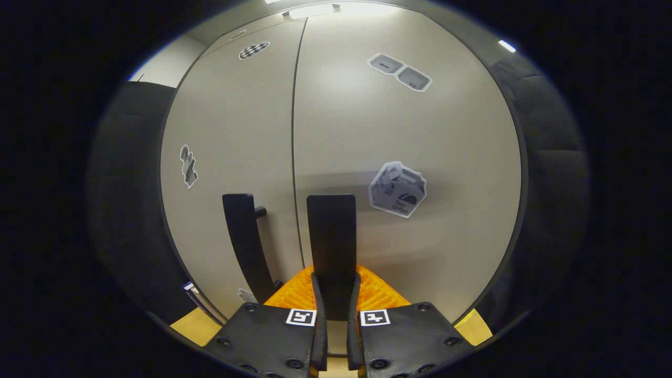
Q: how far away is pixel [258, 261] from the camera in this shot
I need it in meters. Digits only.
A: 0.113
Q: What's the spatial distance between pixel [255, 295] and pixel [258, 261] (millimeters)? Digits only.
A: 52
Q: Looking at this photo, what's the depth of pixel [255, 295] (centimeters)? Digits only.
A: 11.9
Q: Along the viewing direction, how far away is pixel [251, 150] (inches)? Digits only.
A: 5.5
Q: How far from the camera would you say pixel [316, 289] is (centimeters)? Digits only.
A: 9.4
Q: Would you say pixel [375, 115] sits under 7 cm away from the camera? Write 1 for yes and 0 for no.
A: 0
